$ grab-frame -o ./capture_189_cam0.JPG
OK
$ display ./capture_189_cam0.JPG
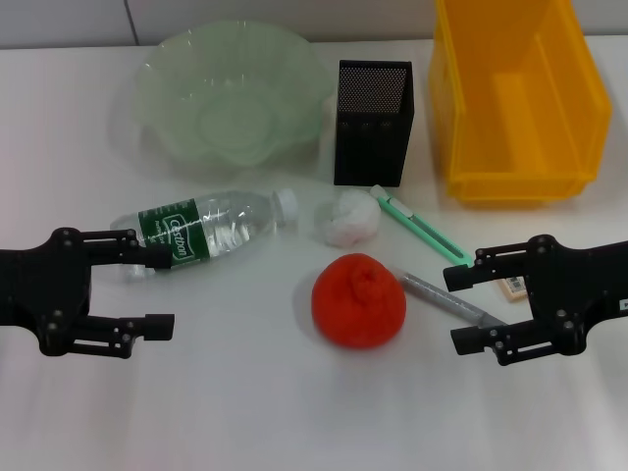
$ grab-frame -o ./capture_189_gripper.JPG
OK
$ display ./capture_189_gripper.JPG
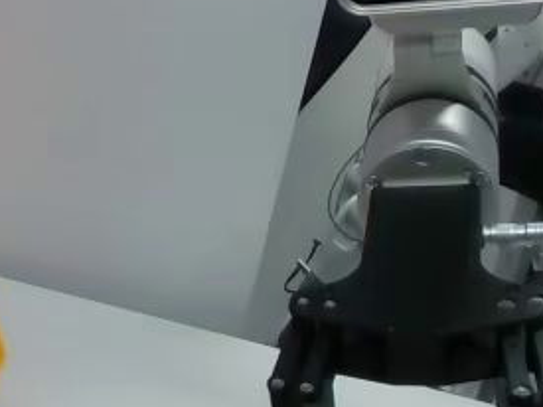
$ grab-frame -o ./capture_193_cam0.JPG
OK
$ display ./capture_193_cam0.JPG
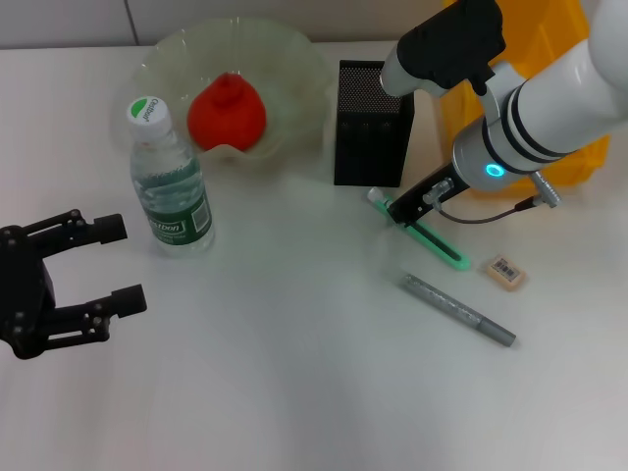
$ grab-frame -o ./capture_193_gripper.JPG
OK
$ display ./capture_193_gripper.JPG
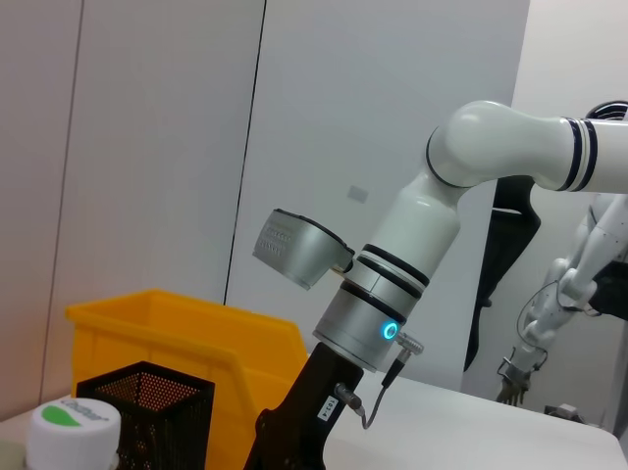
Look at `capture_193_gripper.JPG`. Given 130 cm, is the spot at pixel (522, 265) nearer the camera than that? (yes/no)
No
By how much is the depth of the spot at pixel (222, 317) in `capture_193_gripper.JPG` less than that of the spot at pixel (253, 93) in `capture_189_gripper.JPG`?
24.2 cm
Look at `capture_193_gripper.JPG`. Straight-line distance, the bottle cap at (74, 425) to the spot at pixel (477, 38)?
Roughly 81.3 cm
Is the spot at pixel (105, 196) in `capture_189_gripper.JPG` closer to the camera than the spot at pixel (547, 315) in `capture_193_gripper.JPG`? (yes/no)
Yes
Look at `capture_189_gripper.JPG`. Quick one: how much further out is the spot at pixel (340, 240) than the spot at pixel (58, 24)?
Roughly 120.6 cm
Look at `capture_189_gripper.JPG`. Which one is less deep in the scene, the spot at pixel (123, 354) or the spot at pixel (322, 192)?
The spot at pixel (123, 354)
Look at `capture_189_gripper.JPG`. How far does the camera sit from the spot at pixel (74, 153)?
Roughly 88.6 cm
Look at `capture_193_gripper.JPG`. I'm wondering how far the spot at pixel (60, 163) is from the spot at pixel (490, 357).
Roughly 223.0 cm
